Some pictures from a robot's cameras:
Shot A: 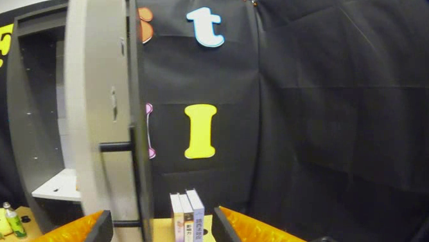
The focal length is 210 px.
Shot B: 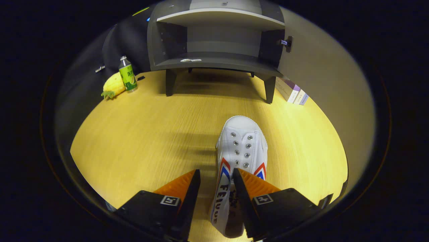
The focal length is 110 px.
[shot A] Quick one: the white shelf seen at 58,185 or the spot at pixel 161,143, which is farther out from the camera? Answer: the spot at pixel 161,143
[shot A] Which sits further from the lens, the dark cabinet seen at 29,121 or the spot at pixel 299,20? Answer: the spot at pixel 299,20
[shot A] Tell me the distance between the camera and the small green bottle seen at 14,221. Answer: 46.7 centimeters
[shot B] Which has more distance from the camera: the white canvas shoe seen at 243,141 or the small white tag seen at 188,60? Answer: the small white tag
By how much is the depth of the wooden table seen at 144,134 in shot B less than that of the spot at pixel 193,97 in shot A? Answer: 78.9 centimeters
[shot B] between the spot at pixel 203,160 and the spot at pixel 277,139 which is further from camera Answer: the spot at pixel 277,139
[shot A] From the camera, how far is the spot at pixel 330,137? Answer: 73.8 centimeters
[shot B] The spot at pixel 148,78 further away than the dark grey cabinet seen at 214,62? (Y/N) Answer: Y
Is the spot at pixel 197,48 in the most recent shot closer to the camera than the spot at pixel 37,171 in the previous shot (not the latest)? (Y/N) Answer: Y
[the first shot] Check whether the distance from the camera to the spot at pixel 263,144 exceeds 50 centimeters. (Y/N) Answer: Y
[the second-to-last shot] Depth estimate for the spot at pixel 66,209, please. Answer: 65.1 centimeters
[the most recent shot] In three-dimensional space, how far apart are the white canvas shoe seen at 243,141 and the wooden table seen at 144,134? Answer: 24.0 centimeters
